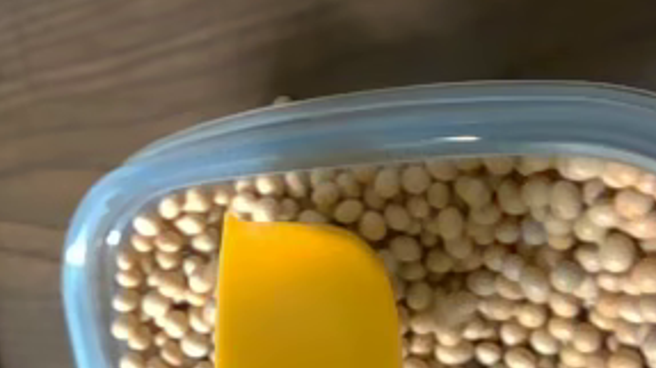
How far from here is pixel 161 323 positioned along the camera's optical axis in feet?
0.622

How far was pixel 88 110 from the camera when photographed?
0.269 m

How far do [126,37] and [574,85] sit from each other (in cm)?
17.0

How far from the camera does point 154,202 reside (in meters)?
0.179

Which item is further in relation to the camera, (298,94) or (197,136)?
(298,94)

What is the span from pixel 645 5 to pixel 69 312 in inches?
6.05

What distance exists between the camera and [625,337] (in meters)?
0.159

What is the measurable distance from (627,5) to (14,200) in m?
0.236

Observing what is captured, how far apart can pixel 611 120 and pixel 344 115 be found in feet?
0.148

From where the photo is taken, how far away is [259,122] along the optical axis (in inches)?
6.08

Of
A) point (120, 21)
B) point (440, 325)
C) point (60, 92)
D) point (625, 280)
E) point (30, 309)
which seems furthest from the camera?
point (30, 309)

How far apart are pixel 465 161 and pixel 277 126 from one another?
41 mm

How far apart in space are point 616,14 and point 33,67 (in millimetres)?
203

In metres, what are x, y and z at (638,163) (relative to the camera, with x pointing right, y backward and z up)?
(0.046, -0.122, 0.003)

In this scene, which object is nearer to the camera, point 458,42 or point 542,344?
point 542,344

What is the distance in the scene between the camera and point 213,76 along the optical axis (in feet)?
0.782

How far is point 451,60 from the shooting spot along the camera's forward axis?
0.202 m

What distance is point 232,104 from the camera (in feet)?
0.778

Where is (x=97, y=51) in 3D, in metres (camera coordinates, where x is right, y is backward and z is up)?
(-0.084, -0.261, 0.048)

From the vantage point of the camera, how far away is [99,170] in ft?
0.892

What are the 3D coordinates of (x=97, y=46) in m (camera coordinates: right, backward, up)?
(-0.083, -0.260, 0.050)

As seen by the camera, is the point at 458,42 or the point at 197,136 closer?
the point at 197,136

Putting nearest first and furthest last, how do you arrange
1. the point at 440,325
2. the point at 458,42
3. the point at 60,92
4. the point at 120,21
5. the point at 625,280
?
1. the point at 625,280
2. the point at 440,325
3. the point at 458,42
4. the point at 120,21
5. the point at 60,92
